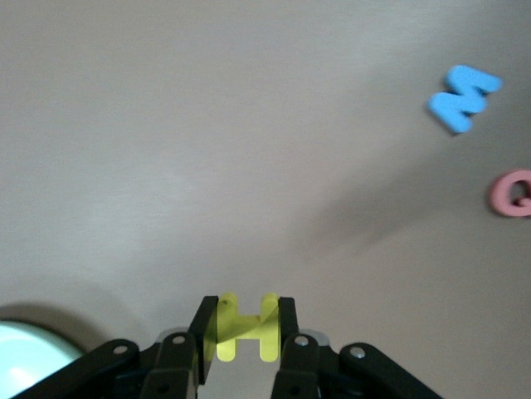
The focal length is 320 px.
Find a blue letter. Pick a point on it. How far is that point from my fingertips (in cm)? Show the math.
Where the fingertips would meet: pixel (247, 324), depth ~ 16.4 cm
Blue letter: pixel (469, 82), depth ~ 20.5 cm
Ahead = object depth - fingertip depth = 20.5 - 16.4 = 4.1 cm
Right of the fingertips ~ 14.0 cm
Down from the fingertips ~ -14.0 cm
Total distance = sqrt(ahead**2 + right**2 + down**2) = sqrt(4.1**2 + 14.0**2 + (-14.0)**2) = 20.2 cm
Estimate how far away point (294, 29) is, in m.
0.218
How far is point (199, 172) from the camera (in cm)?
24.6
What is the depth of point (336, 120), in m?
0.227
